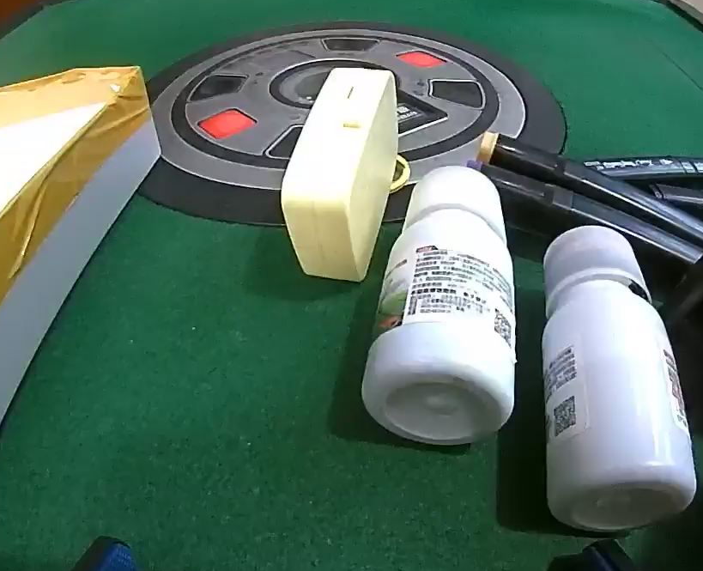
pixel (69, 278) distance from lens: 16.6 centimeters
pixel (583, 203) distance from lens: 16.7 centimeters
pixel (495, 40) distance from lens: 33.8 centimeters
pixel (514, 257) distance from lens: 17.9 centimeters
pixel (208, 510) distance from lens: 11.8 centimeters
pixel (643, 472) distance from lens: 8.8 centimeters
